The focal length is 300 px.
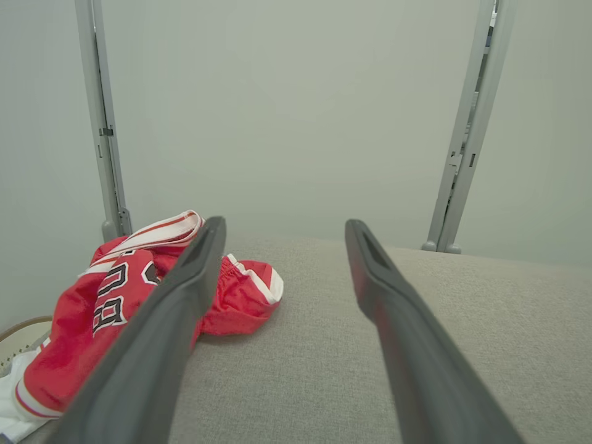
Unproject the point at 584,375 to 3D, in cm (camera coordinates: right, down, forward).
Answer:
(28.3, 15.2, 30.2)

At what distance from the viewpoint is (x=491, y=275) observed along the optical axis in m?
0.478

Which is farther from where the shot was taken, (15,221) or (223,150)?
(223,150)

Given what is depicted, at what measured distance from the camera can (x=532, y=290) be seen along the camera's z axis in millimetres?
441

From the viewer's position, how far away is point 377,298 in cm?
8.4

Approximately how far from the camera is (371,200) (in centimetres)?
87.5

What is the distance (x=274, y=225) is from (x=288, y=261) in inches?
18.54

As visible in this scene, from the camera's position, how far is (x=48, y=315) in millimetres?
672

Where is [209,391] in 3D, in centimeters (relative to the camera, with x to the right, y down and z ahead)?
(-7.6, 14.9, 26.3)

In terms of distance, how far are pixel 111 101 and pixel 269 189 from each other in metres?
0.542

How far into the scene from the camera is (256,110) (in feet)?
2.672

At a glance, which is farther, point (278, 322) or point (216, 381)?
point (278, 322)

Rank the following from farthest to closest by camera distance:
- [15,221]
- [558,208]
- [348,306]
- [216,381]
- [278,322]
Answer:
[558,208]
[15,221]
[348,306]
[278,322]
[216,381]

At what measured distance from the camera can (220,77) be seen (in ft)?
2.597

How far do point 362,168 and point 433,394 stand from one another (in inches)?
32.27

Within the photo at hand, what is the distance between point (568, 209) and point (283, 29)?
2.868 ft

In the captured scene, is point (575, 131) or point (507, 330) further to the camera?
point (575, 131)

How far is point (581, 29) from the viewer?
2.181ft

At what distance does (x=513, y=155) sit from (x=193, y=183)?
2.890ft

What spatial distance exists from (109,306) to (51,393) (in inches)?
2.83

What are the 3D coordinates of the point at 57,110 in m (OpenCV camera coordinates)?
(-0.543, -0.255, 0.631)

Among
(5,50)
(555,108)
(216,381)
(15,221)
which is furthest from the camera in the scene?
(555,108)

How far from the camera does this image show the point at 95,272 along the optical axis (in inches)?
10.81
